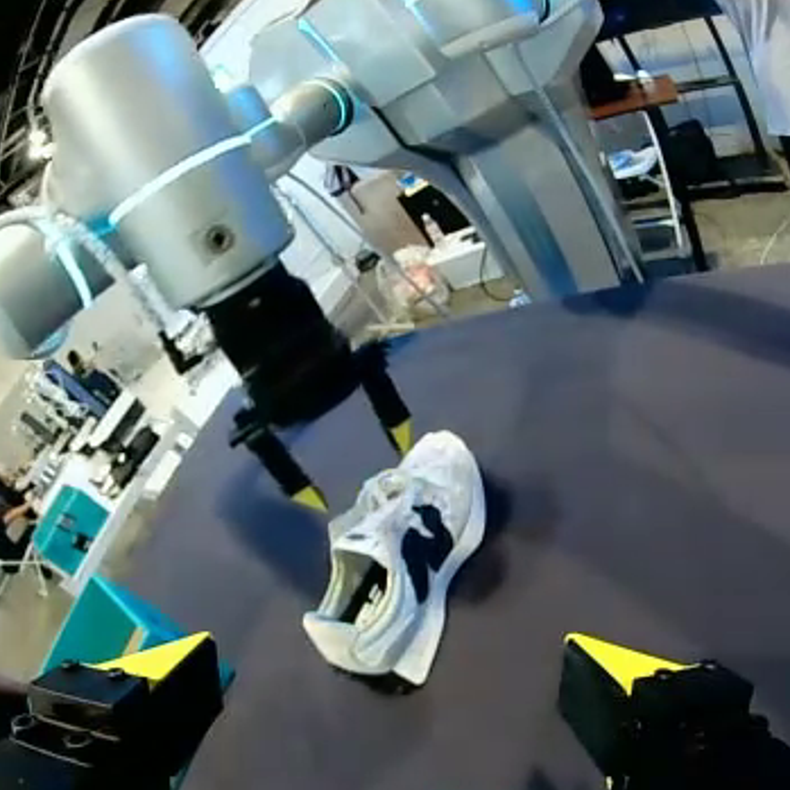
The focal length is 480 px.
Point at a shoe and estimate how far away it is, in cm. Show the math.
Pixel: (413, 528)
Edge pixels: (331, 525), (454, 574)
Span in the image = sqrt((454 - 331)^2 + (574 - 525)^2) = 132 px
Real span: about 13.0 cm
Distance = focal length * real span / span in the image = 480 * 13.0 / 132 = 47.3 cm
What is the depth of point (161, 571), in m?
0.880
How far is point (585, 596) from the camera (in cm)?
38.1
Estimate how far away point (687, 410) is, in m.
0.424
